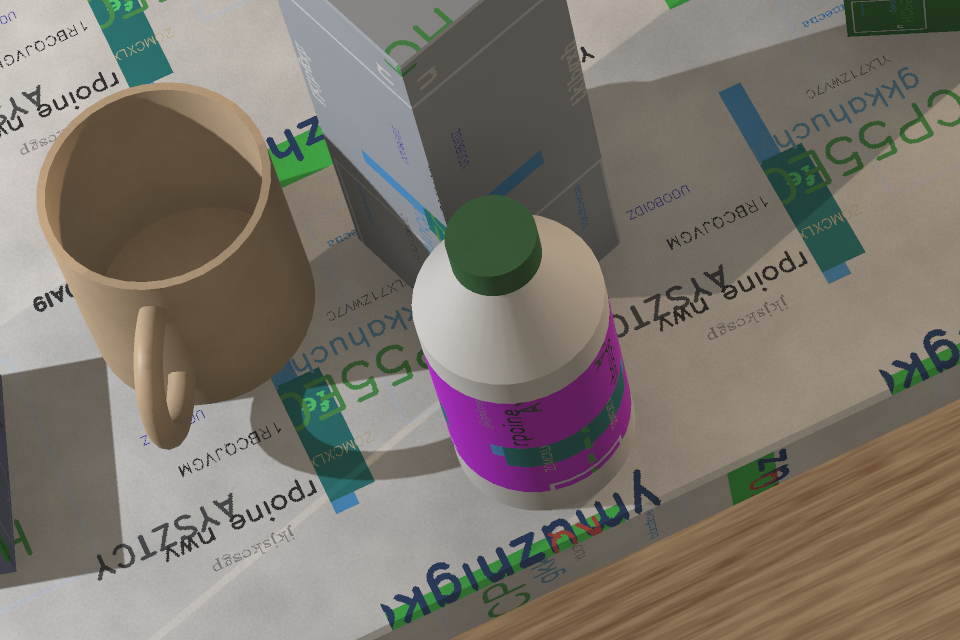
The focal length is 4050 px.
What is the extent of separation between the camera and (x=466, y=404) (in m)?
1.34

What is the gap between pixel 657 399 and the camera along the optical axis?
1414 mm

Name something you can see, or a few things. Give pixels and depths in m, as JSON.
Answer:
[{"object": "bottle", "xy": [524, 356], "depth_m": 1.312}]

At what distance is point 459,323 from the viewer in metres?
1.31

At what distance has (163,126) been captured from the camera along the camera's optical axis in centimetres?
142.2

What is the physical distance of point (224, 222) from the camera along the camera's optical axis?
1.47 m

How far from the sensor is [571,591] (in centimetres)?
237.6

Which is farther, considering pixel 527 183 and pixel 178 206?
pixel 178 206

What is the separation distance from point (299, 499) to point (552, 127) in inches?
6.53

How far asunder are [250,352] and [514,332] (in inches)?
5.65

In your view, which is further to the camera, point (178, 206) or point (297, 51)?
point (178, 206)

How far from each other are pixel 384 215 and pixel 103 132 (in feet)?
0.34

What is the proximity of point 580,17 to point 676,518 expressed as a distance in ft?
0.66

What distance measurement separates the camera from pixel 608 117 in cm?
147.1

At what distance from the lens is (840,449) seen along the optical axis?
142.2 centimetres

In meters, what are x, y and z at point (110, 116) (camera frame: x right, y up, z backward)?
(-0.128, 0.071, -1.408)

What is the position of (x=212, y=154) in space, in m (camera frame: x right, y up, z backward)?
(-0.095, 0.059, -1.436)
